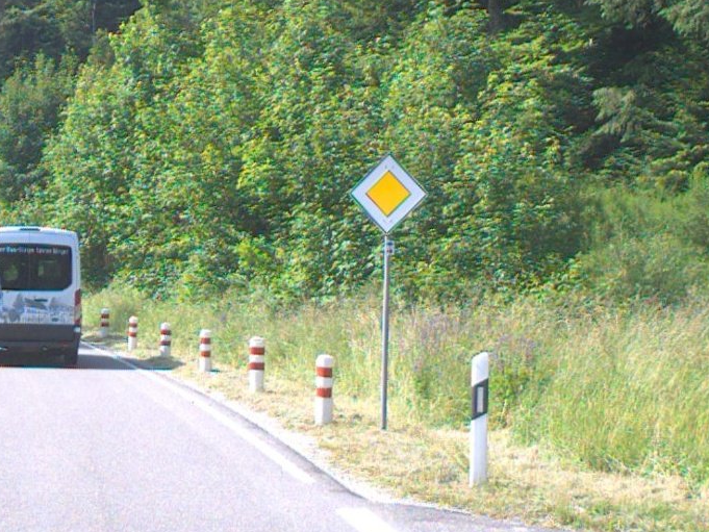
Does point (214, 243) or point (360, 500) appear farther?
point (214, 243)

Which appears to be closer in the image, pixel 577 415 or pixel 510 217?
pixel 577 415

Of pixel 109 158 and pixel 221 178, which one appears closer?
pixel 221 178

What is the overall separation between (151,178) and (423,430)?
34.8 meters

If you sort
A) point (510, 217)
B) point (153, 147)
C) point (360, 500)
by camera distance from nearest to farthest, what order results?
point (360, 500), point (510, 217), point (153, 147)

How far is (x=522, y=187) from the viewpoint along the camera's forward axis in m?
29.5

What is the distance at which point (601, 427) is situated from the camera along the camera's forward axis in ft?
48.8

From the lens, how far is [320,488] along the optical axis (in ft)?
41.6

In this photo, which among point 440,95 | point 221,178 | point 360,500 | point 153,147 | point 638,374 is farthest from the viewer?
point 153,147

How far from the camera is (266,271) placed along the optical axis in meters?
39.2

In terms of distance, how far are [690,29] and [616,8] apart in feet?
7.77

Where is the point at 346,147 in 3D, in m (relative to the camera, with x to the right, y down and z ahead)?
(-0.18, -2.34, 35.01)

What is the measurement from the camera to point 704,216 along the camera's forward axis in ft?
96.5

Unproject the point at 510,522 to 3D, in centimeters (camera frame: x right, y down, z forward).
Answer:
(103, 163, 1138)

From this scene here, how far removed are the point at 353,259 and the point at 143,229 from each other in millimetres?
17086

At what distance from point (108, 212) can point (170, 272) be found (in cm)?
1370

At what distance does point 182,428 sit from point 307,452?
2.85 meters

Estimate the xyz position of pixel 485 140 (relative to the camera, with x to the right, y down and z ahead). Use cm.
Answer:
(262, -243, 3447)

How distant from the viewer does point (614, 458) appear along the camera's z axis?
14511 millimetres

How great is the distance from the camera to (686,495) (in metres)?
13.0

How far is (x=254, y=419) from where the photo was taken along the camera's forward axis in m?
18.9

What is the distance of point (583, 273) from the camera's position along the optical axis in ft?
87.4

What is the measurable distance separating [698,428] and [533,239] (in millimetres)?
14057
